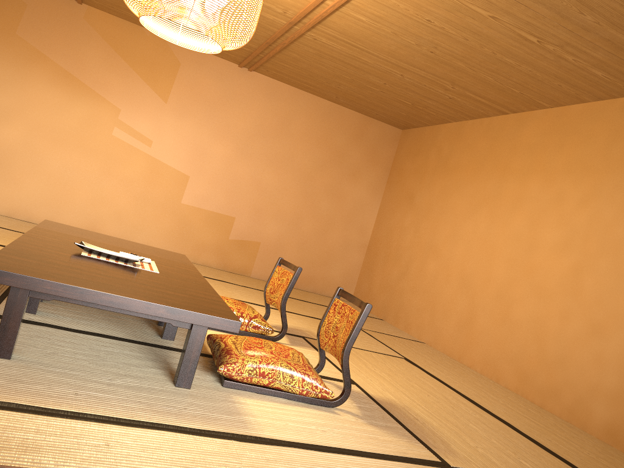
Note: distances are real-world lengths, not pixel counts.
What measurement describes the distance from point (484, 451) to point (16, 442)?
210 centimetres

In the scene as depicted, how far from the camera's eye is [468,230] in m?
5.58

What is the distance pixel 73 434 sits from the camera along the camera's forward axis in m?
1.66

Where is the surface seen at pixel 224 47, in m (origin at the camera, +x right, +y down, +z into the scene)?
(-0.53, -1.19, 3.27)

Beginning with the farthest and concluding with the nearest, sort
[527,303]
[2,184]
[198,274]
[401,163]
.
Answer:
1. [401,163]
2. [2,184]
3. [527,303]
4. [198,274]

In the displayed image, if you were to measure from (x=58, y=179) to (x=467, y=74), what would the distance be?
4517mm

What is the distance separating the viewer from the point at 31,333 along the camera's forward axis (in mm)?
2465

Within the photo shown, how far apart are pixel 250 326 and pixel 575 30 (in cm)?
283

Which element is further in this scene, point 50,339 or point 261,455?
point 50,339

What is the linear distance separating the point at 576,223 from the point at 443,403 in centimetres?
197

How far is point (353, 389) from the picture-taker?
3107 millimetres

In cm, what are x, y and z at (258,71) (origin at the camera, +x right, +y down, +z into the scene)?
(-67, -214, 667)

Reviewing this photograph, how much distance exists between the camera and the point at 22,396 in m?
1.81

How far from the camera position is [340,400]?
8.71 ft

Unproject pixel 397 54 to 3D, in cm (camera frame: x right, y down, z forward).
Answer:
(75, -167, 473)

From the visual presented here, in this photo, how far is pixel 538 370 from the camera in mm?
4297

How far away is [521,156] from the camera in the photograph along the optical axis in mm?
5123

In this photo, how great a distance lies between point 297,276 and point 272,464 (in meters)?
1.92

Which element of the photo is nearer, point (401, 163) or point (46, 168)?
point (46, 168)

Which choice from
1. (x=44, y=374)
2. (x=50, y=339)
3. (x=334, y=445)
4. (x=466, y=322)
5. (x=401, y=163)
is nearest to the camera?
(x=44, y=374)

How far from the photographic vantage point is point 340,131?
23.6 feet

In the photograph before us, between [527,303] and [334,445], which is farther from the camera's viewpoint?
[527,303]

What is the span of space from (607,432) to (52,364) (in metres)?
3.46
